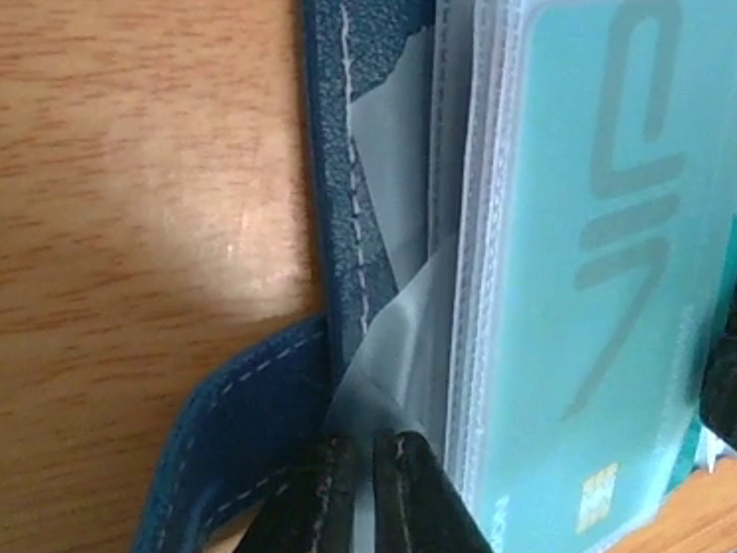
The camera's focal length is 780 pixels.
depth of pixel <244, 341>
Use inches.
Around 3.5 inches
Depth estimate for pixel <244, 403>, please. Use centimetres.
Around 8.8 centimetres
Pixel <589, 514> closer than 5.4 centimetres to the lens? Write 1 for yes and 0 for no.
0
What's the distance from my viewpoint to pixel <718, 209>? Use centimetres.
Around 10.9 centimetres
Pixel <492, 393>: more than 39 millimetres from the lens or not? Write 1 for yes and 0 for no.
1
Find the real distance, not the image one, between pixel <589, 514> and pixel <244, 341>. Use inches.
Around 2.6 inches
